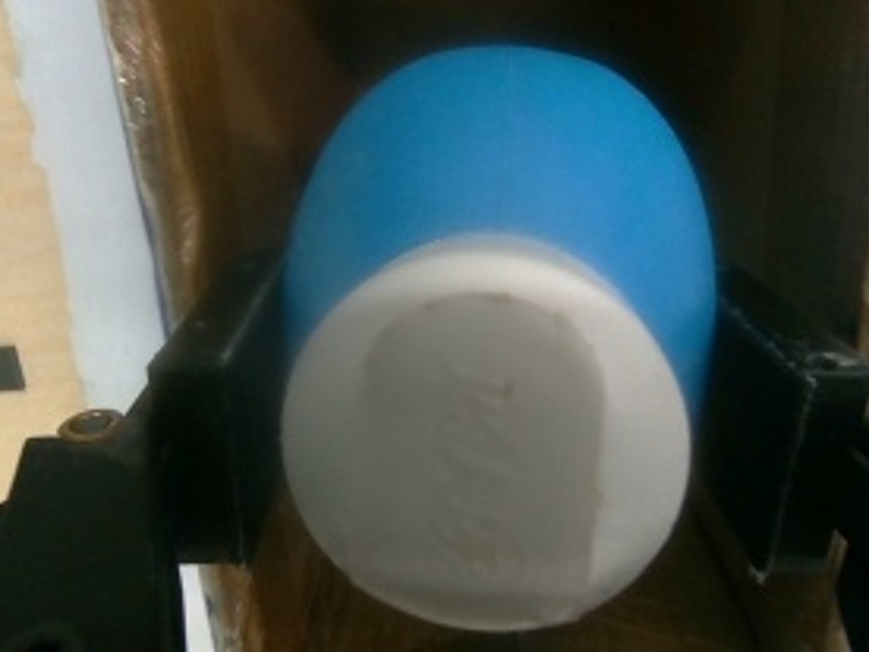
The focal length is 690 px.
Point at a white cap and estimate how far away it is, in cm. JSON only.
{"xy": [486, 417], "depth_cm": 6.8}
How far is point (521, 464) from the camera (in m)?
0.068
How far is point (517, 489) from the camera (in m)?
0.069
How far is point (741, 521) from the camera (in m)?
0.081
